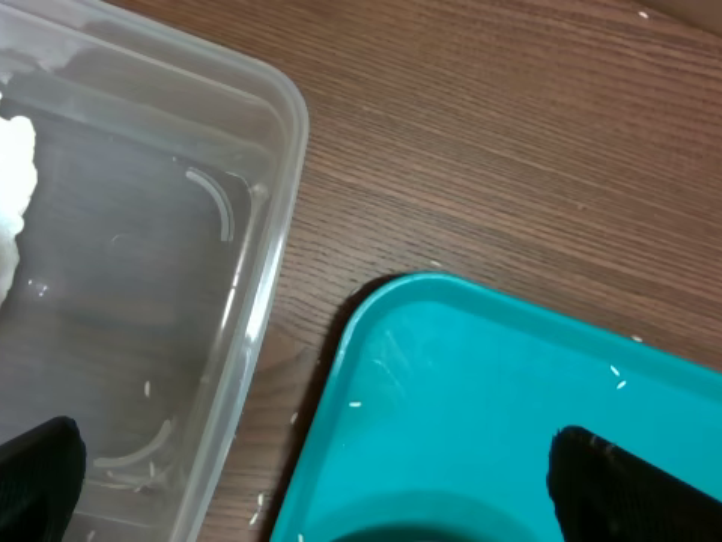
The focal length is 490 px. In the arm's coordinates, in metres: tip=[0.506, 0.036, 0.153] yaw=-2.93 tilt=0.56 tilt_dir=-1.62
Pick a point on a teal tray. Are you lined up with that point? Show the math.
Teal tray: at (470, 371)
Spot straight below the gripper: (266, 364)
Offset right in the picture ≈ 0.109 m
Offset up in the picture ≈ -0.004 m
Picture right, in the arm's axes = (cos(yaw), sin(yaw)) = (cos(-2.93), sin(-2.93)) = (-0.978, -0.210)
Picture up, in the arm's axes = (-sin(yaw), cos(yaw)) = (0.210, -0.978)
Move = offset right × picture right + offset up × picture up = 0.109 × (-0.978, -0.210) + (-0.004) × (0.210, -0.978) = (-0.107, -0.019) m
Goal = tip + move = (0.506, 0.036) + (-0.107, -0.019) = (0.399, 0.017) m
Length of the move = √((-0.107)² + (-0.019)²) = 0.109 m
Lined up (within 0.02 m)? 0.109 ≥ 0.02, so no
